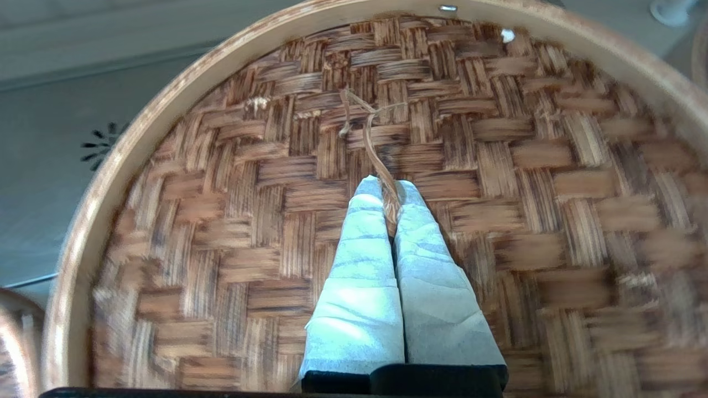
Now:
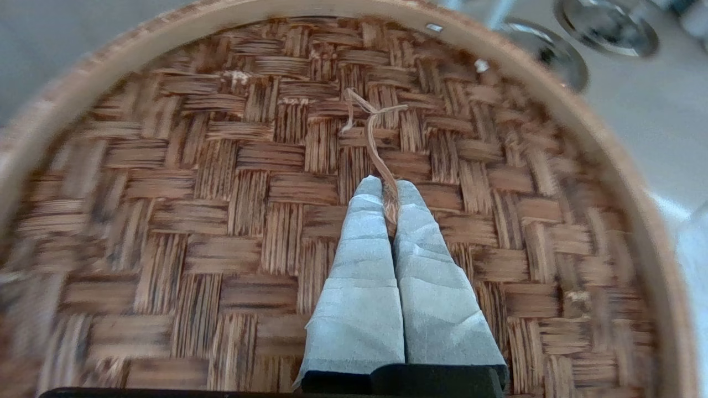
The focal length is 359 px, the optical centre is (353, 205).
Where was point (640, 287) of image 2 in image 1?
out of view
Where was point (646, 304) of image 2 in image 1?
out of view
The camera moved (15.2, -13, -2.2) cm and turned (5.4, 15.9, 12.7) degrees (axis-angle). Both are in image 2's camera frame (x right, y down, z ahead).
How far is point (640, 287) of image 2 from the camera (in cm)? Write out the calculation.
Same point in image 1: out of view, so can't triangulate
Depth by eye ~ 15.3 cm
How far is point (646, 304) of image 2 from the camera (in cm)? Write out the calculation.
Same point in image 1: out of view, so can't triangulate
Depth by eye ~ 15.0 cm
